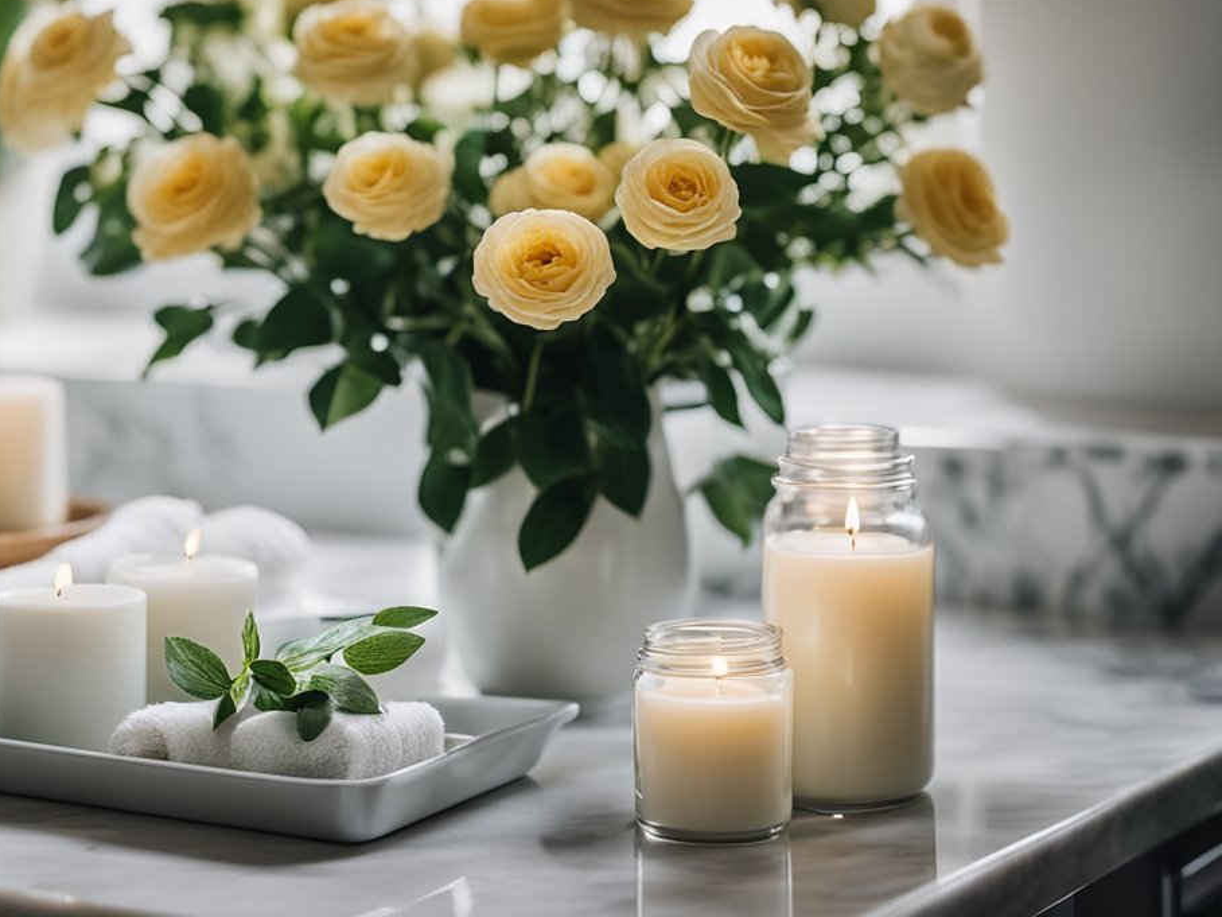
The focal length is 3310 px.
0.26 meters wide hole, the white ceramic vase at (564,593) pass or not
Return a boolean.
True
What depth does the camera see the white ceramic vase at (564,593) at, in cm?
It's roughly 148.8 centimeters from the lens.
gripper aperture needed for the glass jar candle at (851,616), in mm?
Probably around 65 millimeters.
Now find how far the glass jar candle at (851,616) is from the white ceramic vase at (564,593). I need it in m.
Around 0.186 meters.
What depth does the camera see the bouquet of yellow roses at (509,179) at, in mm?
Looks like 1433 millimeters.
